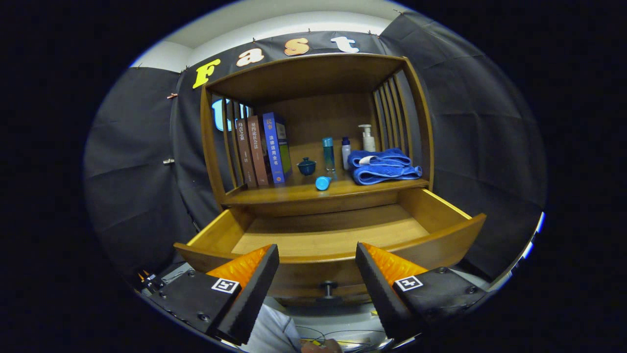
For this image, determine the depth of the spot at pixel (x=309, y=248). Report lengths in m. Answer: Its depth is about 0.320 m.
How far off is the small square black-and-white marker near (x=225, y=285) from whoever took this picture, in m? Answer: It's 0.058 m away.
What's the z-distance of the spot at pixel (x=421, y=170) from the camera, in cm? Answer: Maybe 34.1 cm.
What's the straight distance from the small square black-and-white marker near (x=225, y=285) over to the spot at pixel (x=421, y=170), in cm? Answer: Best guess: 43.1 cm.
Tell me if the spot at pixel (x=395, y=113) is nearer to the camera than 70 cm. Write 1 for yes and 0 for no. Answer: 1
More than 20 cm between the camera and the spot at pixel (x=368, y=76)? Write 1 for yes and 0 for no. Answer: 1
